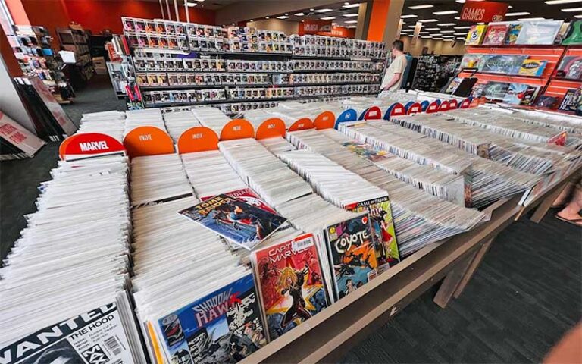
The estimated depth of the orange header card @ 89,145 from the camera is 84.4 cm.
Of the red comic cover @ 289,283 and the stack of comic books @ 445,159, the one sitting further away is the stack of comic books.
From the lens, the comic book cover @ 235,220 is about 71.5 cm away.
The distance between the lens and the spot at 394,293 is 78.0 cm.
